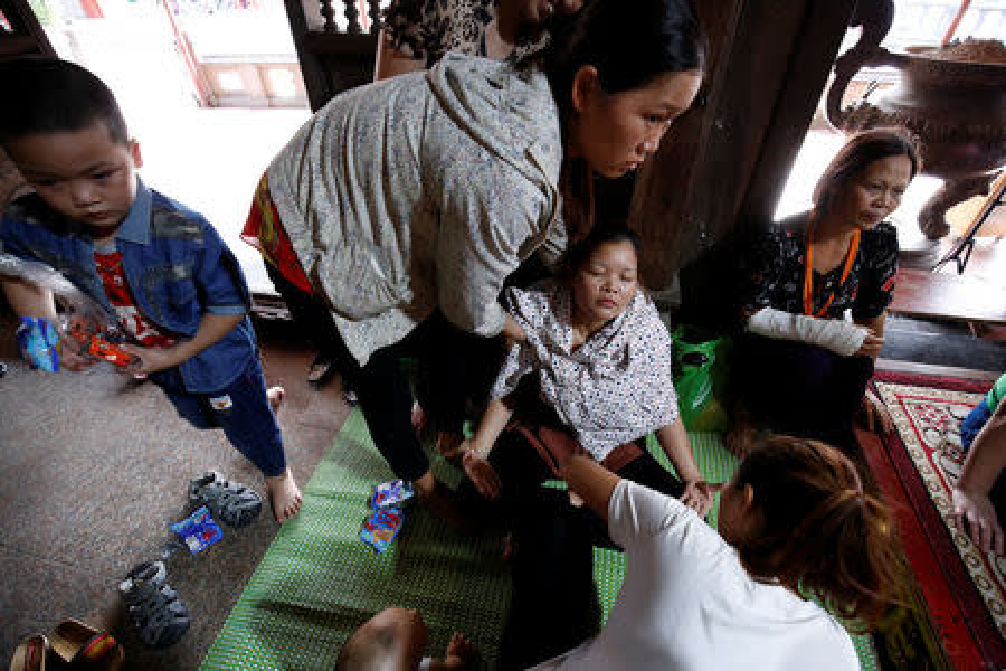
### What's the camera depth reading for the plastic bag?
about 1.42 m

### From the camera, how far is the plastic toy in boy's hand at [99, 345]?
about 0.97 m

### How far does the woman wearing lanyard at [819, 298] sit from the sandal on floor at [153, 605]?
about 1.65 m

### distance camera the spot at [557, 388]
about 1.23 m

